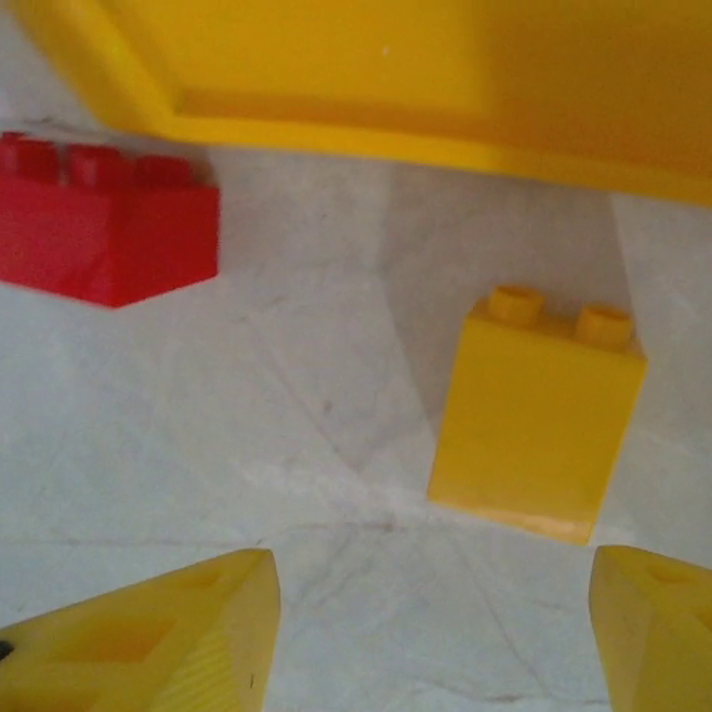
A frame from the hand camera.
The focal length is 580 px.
Scanning the image column by column from right to left, which do you reach first, the yellow brick located at [537, 416] or the red brick located at [82, 223]?
The yellow brick.
In a list sorted by increasing x-coordinate, would an object exactly at the image centre come before or after the yellow brick located at [537, 416]?
Before.
If the gripper slid straight sideways into the red brick located at [82, 223], which side of the red brick located at [82, 223], as the camera sees it, would take the hit, left or right?
Right.
